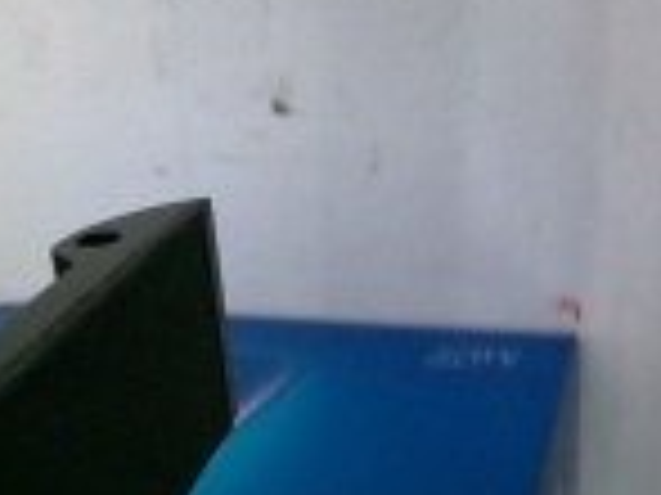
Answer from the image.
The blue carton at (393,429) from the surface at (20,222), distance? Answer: From the blue carton at (393,429) to the surface at (20,222) it is 205 mm.
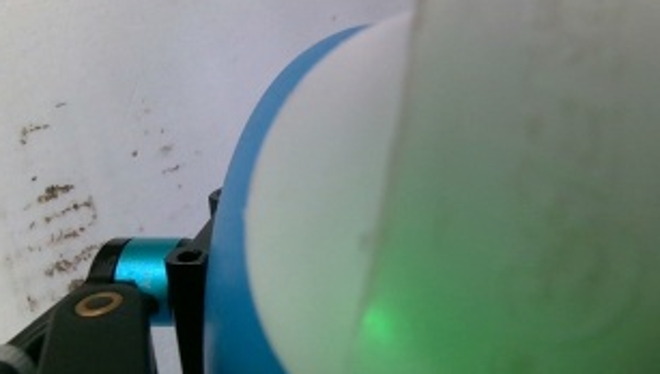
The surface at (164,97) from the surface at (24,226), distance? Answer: From the surface at (164,97) to the surface at (24,226) it is 87 mm.
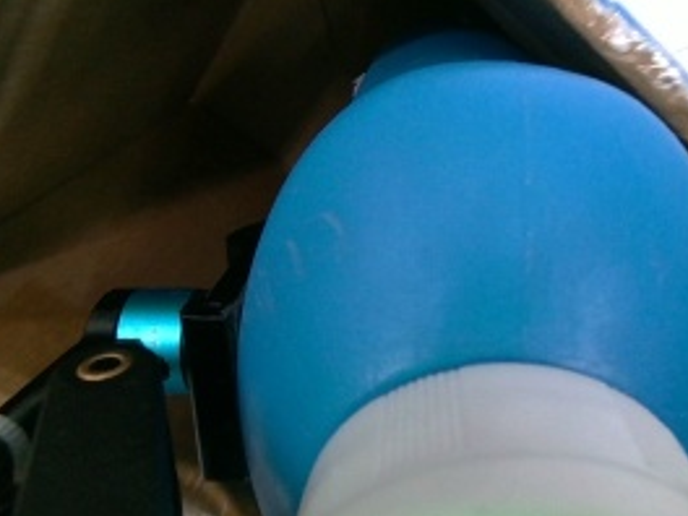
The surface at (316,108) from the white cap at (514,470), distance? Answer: From the surface at (316,108) to the white cap at (514,470) it is 195 mm.
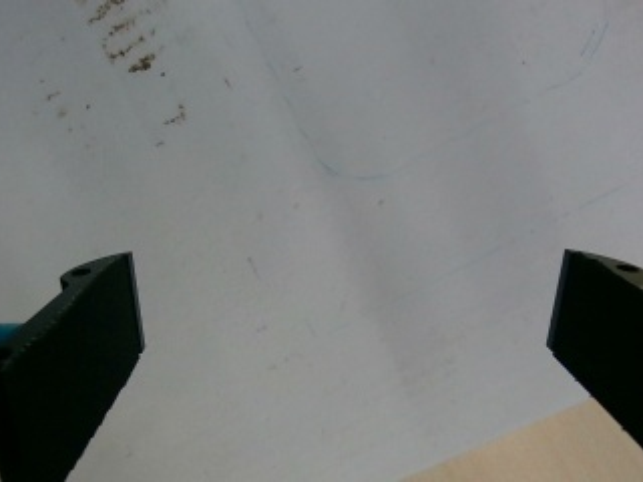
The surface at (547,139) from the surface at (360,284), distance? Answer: From the surface at (547,139) to the surface at (360,284) it is 137 mm.
